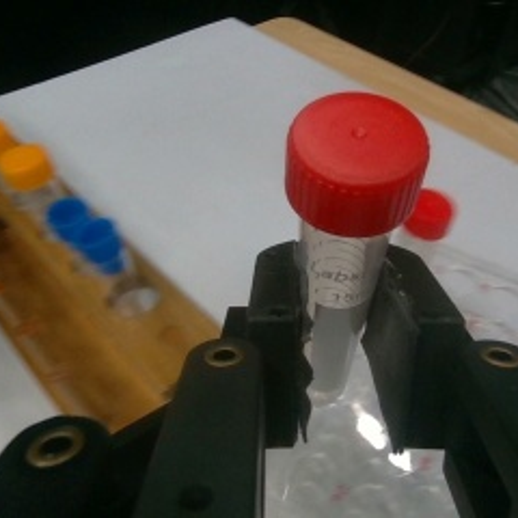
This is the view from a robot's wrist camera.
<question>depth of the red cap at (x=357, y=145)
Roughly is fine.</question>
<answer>Approximately 0.05 m</answer>
